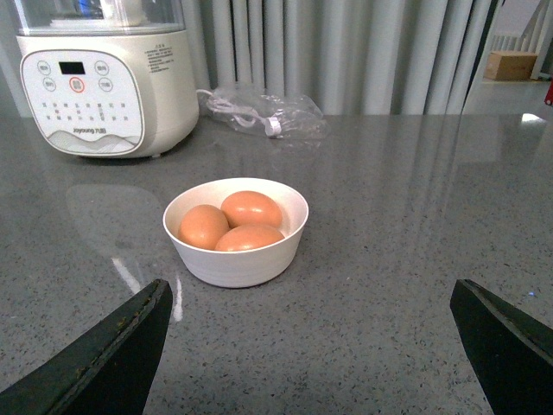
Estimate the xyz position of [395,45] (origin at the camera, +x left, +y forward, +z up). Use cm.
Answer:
(-22.9, 66.3, 32.3)

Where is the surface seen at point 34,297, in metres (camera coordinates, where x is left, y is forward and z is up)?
(0.191, 0.268, -0.068)

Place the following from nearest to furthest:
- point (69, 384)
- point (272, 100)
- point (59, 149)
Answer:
point (69, 384) < point (59, 149) < point (272, 100)

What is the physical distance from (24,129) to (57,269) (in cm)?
51.8

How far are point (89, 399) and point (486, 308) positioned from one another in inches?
3.55

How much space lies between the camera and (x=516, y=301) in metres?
0.259

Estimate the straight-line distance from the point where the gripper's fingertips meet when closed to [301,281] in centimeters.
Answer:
18.4

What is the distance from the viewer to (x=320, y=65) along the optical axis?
2.307 ft

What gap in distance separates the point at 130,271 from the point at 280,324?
14.0cm

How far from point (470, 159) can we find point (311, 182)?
0.250m

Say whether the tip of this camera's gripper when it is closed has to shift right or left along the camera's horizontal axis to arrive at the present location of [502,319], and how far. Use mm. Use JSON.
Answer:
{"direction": "right", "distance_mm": 44}

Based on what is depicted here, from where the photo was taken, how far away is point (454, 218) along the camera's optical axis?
1.185 ft

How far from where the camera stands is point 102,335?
75mm

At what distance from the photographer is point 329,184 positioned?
435 mm

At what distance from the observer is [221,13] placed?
624 mm

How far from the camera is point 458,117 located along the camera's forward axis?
27.15 inches

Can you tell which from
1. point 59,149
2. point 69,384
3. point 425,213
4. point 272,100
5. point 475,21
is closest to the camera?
point 69,384

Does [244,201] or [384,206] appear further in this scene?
[384,206]

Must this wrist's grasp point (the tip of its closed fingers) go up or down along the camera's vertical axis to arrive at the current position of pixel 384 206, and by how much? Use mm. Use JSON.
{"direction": "up", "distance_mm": 29}

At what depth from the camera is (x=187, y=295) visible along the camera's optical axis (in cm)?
26.9

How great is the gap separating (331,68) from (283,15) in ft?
0.443

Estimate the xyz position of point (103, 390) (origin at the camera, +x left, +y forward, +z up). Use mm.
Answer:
(36, 71, -37)

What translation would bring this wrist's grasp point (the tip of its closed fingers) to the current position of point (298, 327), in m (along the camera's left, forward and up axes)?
(-0.007, 0.140, -0.058)

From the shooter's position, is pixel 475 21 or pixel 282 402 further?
pixel 475 21

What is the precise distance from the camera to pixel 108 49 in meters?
0.404

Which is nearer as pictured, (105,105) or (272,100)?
(105,105)

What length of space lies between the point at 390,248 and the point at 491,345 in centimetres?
24.1
